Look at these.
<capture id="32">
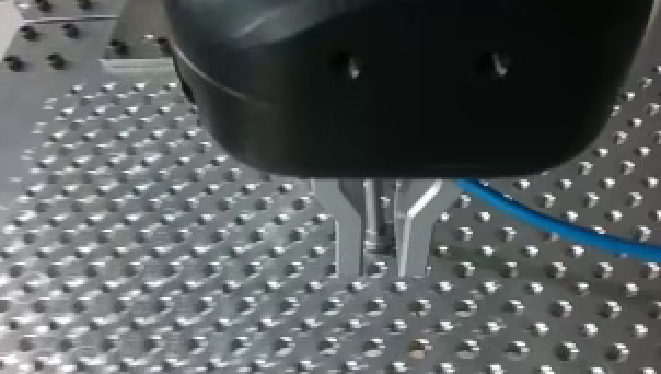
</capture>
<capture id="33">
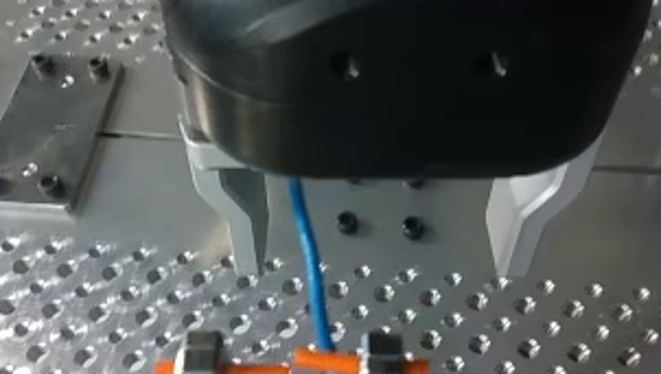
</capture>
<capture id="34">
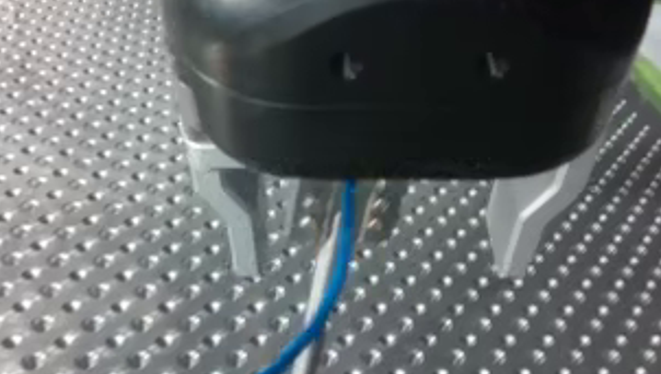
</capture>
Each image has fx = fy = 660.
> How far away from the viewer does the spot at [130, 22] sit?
Around 53.4cm.
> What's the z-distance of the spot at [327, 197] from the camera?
The spot at [327, 197] sits about 18.0cm away.
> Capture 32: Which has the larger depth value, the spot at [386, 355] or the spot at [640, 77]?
I'd go with the spot at [640, 77].
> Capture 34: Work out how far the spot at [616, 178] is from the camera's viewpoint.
The spot at [616, 178] sits about 46.0cm away.
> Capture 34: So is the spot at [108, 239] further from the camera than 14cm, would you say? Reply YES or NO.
YES
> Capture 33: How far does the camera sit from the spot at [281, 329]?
The spot at [281, 329] sits about 28.0cm away.
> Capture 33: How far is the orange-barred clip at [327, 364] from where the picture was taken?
9.8cm.
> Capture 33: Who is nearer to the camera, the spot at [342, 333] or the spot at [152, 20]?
Pretty sure it's the spot at [342, 333].
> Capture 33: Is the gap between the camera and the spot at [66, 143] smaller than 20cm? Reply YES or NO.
NO
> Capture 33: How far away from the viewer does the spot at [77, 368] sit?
26.7cm or so.
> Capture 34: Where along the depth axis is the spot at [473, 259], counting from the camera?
Estimated at 36.6cm.
